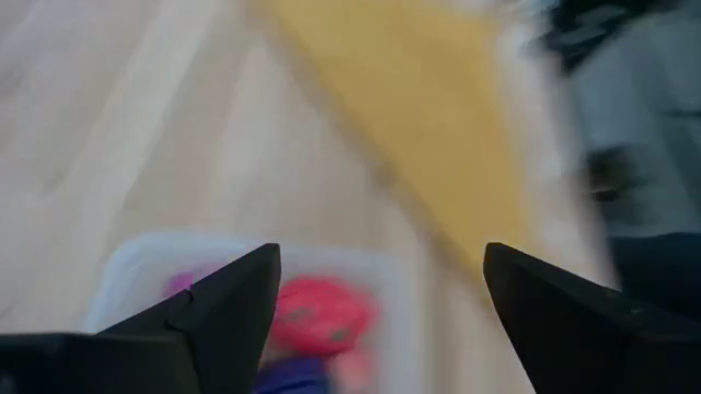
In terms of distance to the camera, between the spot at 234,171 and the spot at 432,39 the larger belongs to the spot at 432,39.
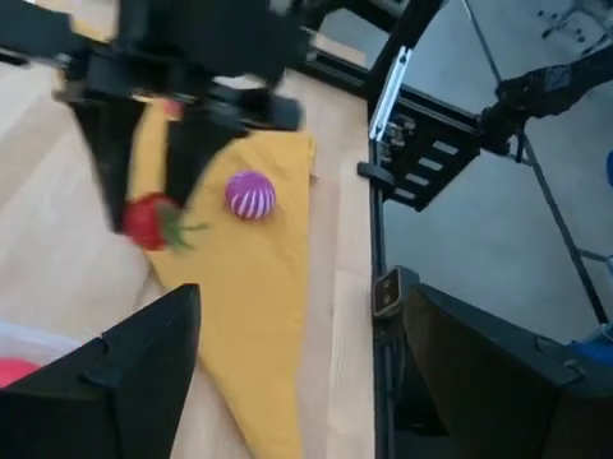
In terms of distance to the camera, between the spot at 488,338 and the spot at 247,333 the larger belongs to the spot at 247,333.
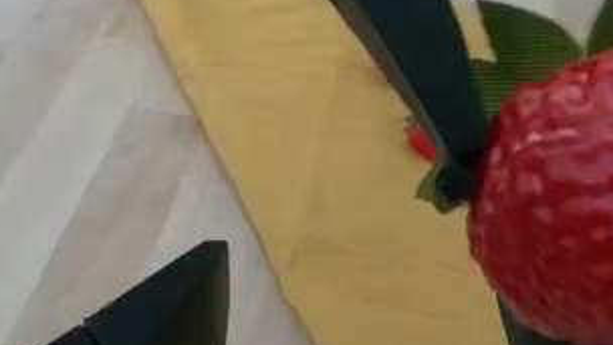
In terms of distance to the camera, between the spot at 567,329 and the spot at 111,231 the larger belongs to the spot at 111,231.
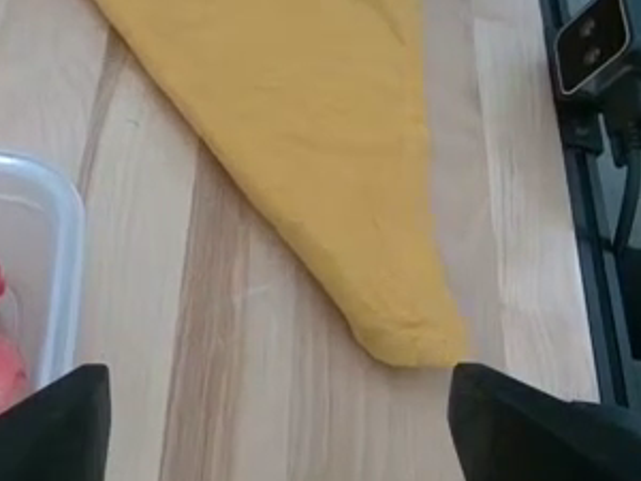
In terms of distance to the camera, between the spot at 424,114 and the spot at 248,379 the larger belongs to the spot at 424,114.
